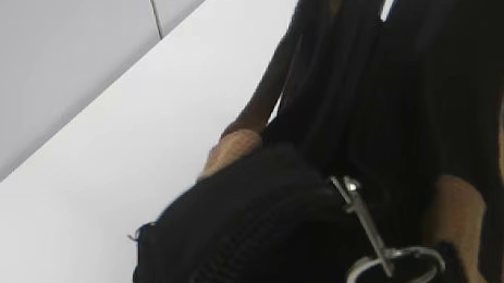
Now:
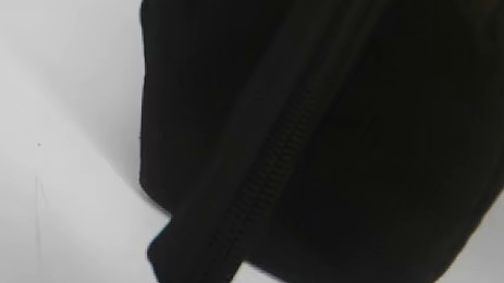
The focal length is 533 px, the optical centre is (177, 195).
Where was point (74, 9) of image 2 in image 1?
[71, 258]
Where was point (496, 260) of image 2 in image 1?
out of view
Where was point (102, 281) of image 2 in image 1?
out of view
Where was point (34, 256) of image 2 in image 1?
out of view
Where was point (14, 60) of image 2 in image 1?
out of view
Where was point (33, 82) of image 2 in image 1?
out of view
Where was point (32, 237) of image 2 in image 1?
out of view
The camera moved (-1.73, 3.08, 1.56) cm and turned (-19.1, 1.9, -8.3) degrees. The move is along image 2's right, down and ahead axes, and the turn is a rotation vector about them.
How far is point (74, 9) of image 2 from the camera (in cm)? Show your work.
Match in image 1: (71, 258)
Lens distortion: small
Corrected for the turn = (71, 258) rotated by (19.1, -1.9, 8.3) degrees = (55, 61)
Parallax in y = 61 - 9 = 52 px
Pixels from centre = 61 - 195 = -134 px
Depth = (focal length * move down - pixels from centre * move ahead) / parallax = (533 * 3.08 - (-134) * 1.56) / 52 = (1641.64 - (-209.04)) / 52 = 1850.68 / 52 = 35.6 cm
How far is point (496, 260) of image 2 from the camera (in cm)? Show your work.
Match in image 1: out of view, so can't triangulate
Depth by eye ~ 27.2 cm
